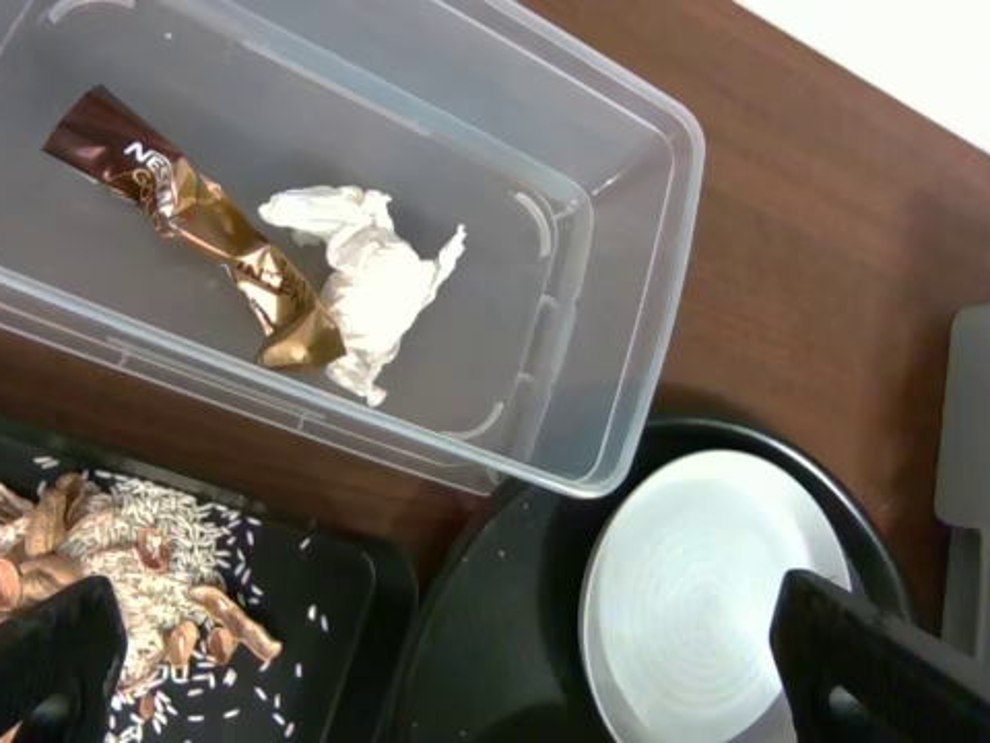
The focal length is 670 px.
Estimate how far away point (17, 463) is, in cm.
28.2
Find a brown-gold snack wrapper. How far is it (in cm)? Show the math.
Location: (106, 143)
Endpoints: (72, 109), (327, 361)
Size in pixels = √((327 - 72)² + (361 - 109)²) = 359 px
Physical size ≈ 14.5 cm
Distance = focal length × physical size / size in pixels = 670 × 14.5 / 359 = 27.1 cm
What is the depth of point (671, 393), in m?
0.41
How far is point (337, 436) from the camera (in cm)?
33.3
